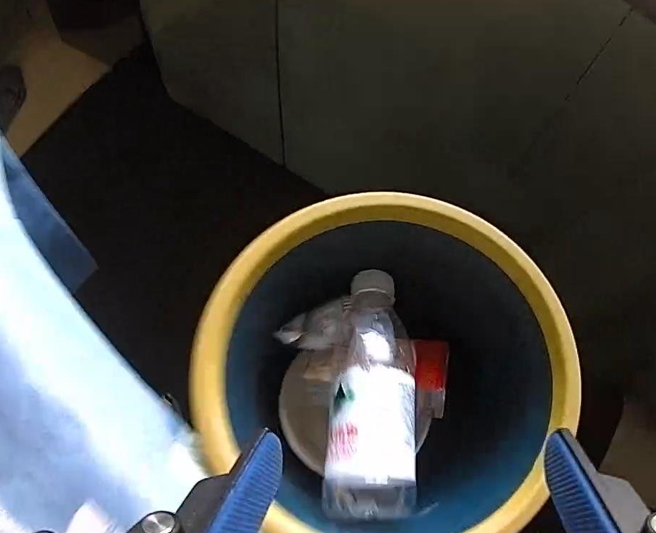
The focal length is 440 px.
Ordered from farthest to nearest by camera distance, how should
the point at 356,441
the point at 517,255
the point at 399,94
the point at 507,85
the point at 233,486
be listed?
the point at 399,94 > the point at 507,85 > the point at 517,255 > the point at 356,441 > the point at 233,486

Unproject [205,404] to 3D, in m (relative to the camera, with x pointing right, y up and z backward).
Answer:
(-0.074, -0.077, -0.242)

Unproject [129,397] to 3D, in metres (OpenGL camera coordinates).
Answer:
(-0.114, -0.068, -0.223)

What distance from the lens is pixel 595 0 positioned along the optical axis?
0.278 meters

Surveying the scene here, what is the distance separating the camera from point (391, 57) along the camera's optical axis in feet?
1.657

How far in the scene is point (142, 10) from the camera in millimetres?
746

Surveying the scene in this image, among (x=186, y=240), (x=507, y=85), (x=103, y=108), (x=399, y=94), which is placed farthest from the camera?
(x=103, y=108)

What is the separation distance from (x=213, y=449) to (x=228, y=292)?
9.8 centimetres

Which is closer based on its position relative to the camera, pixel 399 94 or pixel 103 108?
pixel 399 94

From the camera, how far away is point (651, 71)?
0.289 meters

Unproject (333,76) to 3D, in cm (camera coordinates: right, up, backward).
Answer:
(-0.2, 27.7, -60.4)

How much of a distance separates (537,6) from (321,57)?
1.078 feet

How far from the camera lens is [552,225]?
1.793 ft

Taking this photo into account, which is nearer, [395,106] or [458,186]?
[395,106]

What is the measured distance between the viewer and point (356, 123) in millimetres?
664

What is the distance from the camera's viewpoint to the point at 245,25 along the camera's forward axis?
24.46 inches

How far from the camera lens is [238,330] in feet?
0.933

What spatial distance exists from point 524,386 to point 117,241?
3.126 ft

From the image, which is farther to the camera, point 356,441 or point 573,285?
point 573,285

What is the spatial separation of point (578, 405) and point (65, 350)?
1.027 feet

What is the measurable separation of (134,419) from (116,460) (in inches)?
1.34

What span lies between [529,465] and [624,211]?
0.359 m

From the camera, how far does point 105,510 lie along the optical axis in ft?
0.541
